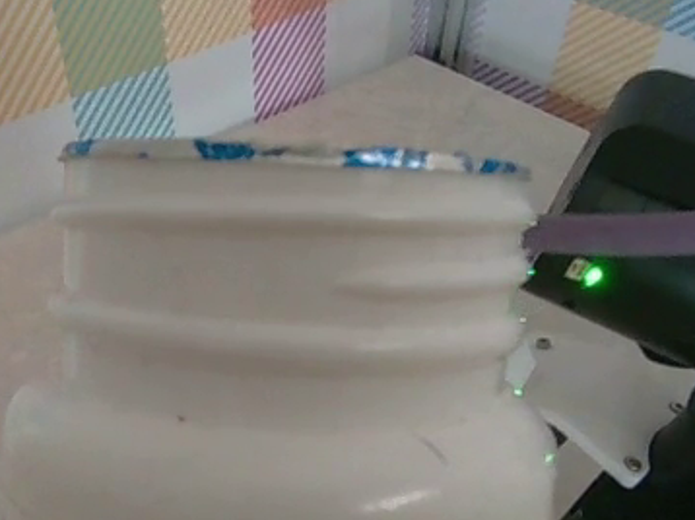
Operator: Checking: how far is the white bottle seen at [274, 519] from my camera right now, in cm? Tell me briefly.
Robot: Roughly 4.6 centimetres from the viewpoint.
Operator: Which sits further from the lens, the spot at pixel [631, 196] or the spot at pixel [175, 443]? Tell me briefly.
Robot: The spot at pixel [631, 196] is the more distant one.
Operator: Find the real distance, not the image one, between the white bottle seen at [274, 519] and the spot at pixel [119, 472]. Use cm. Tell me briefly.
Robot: Estimated: 1.1 centimetres.
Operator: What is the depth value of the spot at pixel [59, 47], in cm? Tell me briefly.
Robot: Estimated at 52.8 centimetres.
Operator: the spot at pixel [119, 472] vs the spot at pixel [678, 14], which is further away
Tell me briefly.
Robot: The spot at pixel [678, 14] sits farther back.
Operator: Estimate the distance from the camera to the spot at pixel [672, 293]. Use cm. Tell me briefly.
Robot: I'd estimate 21.2 centimetres.
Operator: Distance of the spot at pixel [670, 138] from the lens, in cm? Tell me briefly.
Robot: Roughly 19.9 centimetres.
